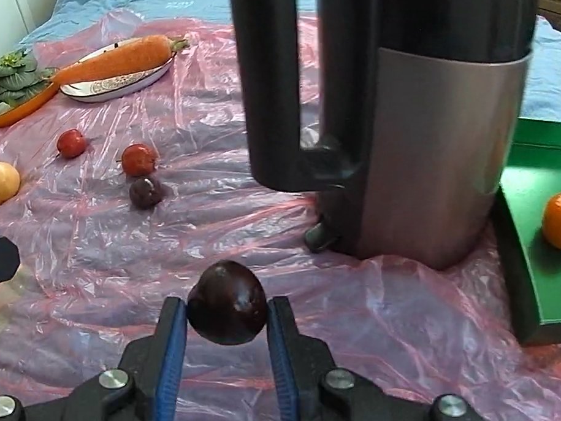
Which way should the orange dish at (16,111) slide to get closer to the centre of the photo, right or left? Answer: Right
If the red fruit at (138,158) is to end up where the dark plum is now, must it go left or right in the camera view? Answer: Right
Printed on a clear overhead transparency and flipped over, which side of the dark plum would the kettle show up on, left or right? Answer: Left
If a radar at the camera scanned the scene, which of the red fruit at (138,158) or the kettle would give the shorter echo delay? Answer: The kettle
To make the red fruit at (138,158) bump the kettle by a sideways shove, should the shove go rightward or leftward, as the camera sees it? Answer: Rightward
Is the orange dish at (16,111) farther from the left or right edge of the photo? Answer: Right
